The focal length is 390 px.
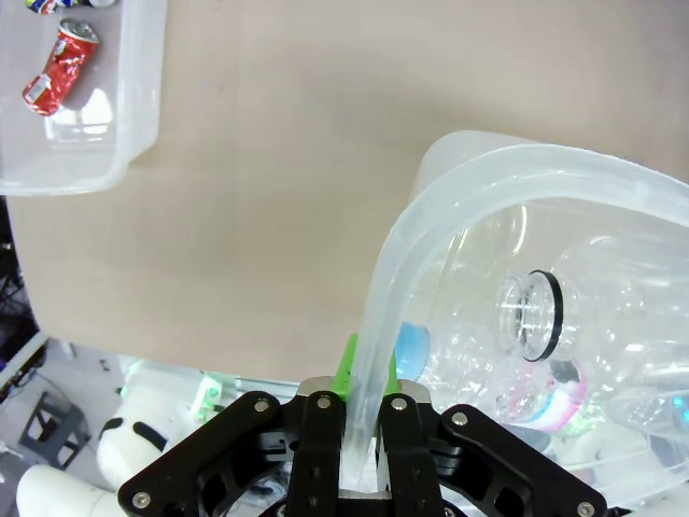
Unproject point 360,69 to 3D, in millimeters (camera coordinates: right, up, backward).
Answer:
(14, 172, -317)

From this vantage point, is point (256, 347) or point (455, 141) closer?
point (455, 141)

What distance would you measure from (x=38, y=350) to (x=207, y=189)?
182.2 centimetres

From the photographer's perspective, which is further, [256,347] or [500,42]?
[256,347]

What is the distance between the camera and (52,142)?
0.35 m

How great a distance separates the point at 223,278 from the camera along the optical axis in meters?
0.41

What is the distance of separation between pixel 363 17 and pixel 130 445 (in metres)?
0.59

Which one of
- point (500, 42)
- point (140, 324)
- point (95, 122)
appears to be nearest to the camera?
point (500, 42)

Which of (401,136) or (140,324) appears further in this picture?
(140,324)

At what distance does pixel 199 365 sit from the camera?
1.544 feet

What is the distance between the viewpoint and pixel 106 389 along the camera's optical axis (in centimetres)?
172.8

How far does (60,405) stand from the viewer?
1.85 meters

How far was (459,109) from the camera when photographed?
0.33 metres

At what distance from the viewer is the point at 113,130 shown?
343 millimetres

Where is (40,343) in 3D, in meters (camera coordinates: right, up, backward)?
(-1.420, -0.368, -1.406)

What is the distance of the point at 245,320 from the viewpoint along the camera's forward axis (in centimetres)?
43.5

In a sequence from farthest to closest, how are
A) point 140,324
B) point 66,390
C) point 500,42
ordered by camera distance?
point 66,390 → point 140,324 → point 500,42

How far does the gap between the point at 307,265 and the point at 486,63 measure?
26.6 cm

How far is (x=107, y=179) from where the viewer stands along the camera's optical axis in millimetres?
261

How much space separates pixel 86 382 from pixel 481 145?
2.18m

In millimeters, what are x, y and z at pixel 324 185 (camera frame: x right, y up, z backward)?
(-19, 74, -365)

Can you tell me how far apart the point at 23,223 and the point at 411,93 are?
503 mm

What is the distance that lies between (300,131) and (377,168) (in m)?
0.08
